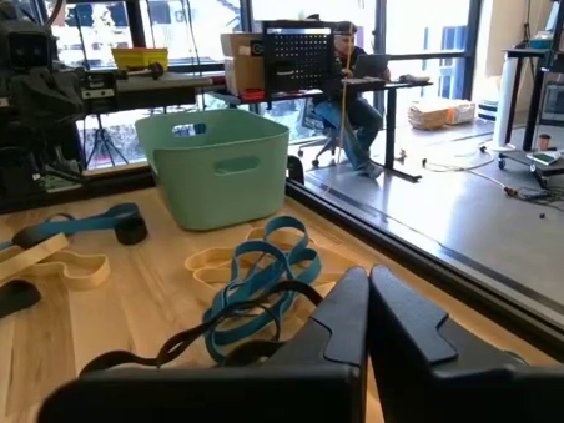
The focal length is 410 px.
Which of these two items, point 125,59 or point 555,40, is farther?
point 555,40

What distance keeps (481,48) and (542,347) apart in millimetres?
5412

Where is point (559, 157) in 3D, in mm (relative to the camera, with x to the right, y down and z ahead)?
(2295, -446, 3077)

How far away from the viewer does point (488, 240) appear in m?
2.25

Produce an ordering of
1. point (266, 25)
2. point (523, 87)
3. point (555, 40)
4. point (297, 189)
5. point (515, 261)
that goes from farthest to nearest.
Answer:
1. point (523, 87)
2. point (555, 40)
3. point (266, 25)
4. point (515, 261)
5. point (297, 189)

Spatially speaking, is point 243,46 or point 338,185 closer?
point 243,46

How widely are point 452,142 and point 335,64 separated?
7.149 feet

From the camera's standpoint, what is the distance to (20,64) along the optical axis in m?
0.53

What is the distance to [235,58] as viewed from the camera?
8.046ft

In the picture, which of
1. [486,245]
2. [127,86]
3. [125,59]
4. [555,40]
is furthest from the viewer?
[555,40]

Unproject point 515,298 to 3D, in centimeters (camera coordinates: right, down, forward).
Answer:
(21.7, 8.1, 35.0)

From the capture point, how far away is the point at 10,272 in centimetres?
46.9

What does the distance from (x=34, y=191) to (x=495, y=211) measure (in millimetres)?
2654

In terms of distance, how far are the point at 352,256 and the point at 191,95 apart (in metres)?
0.81

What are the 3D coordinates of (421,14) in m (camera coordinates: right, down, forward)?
(1.595, -2.261, 4.466)

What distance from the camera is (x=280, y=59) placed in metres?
2.44

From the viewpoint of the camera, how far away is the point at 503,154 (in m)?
3.40

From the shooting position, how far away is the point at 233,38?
7.926 ft

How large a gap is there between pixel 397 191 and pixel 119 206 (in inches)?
105.96

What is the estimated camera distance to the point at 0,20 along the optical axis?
0.53 meters

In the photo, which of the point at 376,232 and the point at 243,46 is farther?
the point at 243,46

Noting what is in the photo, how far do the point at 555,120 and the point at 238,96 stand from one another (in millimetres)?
3332

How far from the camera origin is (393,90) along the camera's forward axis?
3242 millimetres
